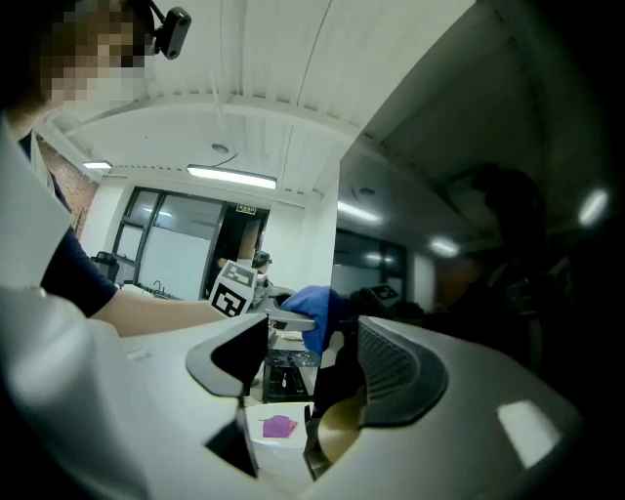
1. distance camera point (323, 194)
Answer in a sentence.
Point (323, 194) sits about 2.50 m away.
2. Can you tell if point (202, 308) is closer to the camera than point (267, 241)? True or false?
True
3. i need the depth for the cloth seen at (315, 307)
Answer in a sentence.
I'd say 0.25 m.
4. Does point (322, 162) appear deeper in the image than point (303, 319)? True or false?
True
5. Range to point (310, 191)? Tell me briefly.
Around 2.55 m.
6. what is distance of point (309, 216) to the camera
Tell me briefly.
Around 2.48 m.
